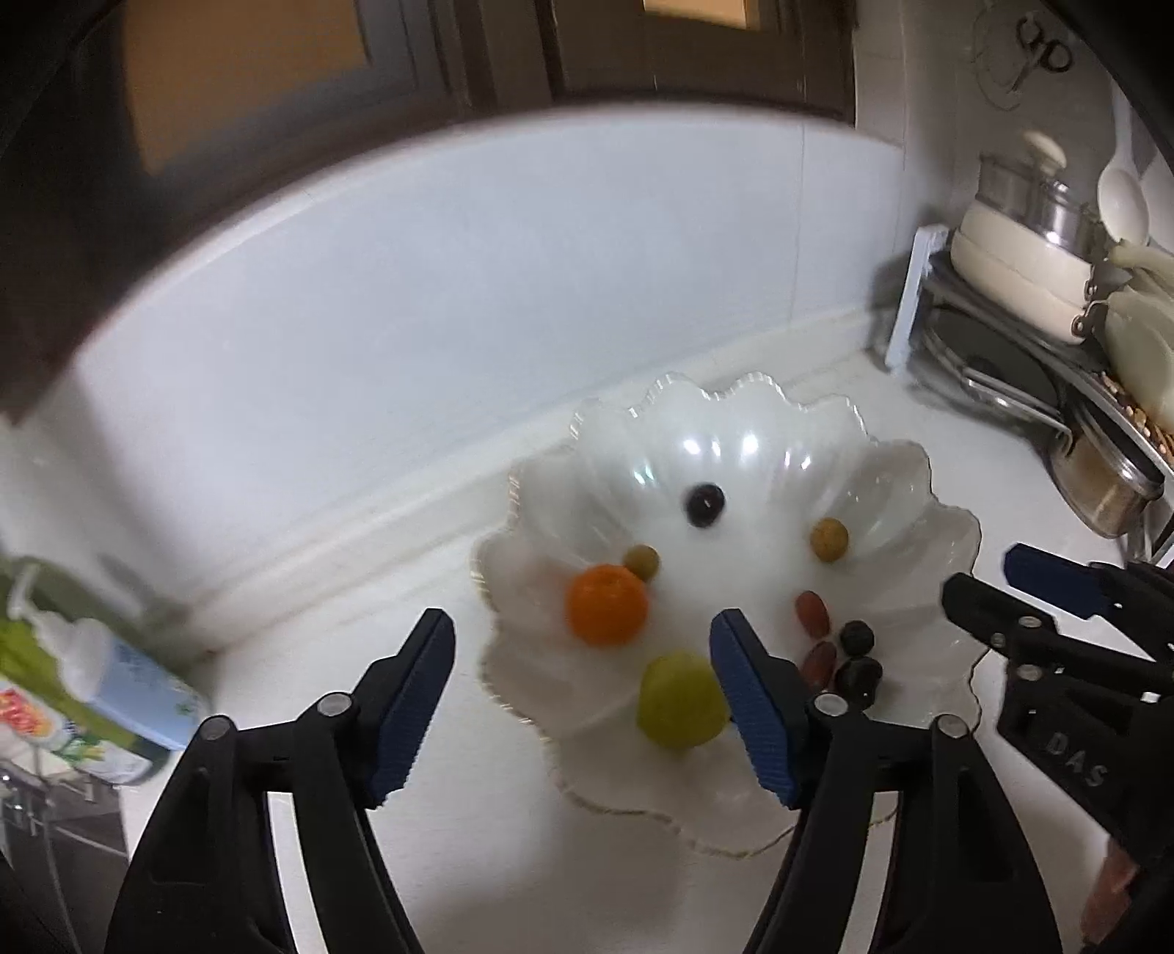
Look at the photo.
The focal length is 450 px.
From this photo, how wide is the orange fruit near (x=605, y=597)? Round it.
4 centimeters

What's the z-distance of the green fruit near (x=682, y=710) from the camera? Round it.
18 centimeters

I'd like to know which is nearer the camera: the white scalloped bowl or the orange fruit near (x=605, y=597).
The orange fruit

